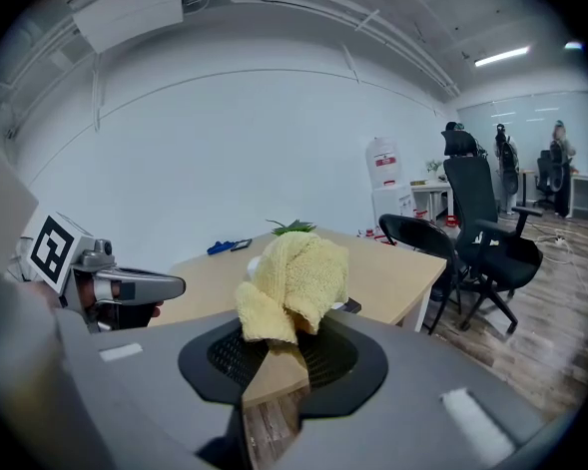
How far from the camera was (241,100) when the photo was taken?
0.884 metres

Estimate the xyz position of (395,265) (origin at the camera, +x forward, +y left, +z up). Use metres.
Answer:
(0.355, -0.268, -0.081)

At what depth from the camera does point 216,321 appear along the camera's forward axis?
0.229 feet

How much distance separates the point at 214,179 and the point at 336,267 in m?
1.108

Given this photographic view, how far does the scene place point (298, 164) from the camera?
1149 millimetres

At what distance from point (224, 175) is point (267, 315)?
3.640 ft

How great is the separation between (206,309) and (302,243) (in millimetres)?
430

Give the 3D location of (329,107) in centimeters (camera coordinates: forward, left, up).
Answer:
(116.1, -35.4, 120.8)

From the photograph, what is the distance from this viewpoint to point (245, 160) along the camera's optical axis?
992mm

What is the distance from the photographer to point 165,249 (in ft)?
2.881

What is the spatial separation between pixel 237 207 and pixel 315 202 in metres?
0.643

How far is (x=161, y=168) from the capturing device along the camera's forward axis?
77.8 centimetres

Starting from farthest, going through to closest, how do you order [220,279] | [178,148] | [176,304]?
1. [178,148]
2. [220,279]
3. [176,304]

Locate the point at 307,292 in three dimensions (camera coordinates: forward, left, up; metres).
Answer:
(0.078, -0.008, -0.031)

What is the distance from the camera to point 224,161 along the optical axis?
0.939m

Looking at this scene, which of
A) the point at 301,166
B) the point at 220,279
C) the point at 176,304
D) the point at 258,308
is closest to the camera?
the point at 258,308

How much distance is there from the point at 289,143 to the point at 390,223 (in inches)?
36.85

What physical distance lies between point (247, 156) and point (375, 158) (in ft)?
3.924

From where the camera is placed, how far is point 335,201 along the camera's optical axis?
132.7cm

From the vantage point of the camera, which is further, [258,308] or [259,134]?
[259,134]

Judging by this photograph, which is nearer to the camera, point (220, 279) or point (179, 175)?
point (220, 279)

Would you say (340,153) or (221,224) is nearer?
(221,224)

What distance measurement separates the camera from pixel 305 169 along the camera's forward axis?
1178 millimetres
